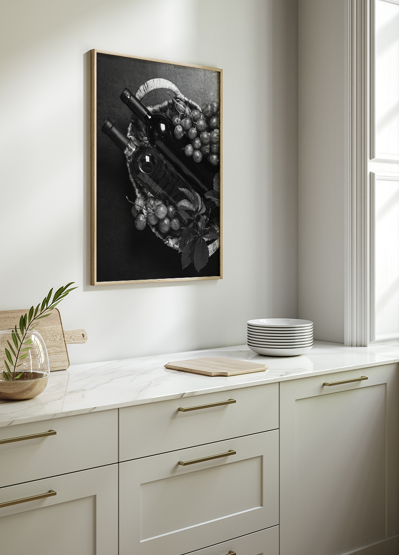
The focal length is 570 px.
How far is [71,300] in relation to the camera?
218cm

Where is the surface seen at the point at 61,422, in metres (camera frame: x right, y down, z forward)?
(-0.37, 0.40, 1.55)

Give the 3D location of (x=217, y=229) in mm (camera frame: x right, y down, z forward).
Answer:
(82, -217, 2549)

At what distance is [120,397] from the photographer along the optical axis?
1.69 meters

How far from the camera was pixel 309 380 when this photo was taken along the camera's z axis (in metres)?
2.07

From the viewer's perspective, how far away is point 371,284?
2.56 m

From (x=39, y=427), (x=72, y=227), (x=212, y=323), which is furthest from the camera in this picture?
(x=212, y=323)

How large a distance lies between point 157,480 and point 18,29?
161 cm

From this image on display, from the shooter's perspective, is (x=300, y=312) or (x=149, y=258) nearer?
(x=149, y=258)

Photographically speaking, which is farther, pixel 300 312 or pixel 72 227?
pixel 300 312

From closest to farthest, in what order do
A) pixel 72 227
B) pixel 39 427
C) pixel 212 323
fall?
pixel 39 427 < pixel 72 227 < pixel 212 323

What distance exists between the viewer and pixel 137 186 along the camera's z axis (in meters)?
2.30

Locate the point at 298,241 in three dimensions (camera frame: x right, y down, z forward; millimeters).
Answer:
(496, -180, 2854)

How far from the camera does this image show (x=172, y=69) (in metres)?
2.39

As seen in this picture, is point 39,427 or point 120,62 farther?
point 120,62

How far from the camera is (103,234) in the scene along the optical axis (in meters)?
2.22

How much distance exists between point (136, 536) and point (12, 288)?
3.08 ft

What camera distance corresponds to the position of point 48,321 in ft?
6.82

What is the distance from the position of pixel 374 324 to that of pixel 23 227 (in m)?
1.57

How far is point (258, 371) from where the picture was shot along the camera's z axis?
2041 millimetres

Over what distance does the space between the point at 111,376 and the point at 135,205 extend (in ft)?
2.33

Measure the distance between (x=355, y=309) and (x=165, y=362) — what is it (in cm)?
93

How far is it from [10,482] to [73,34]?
5.24 feet
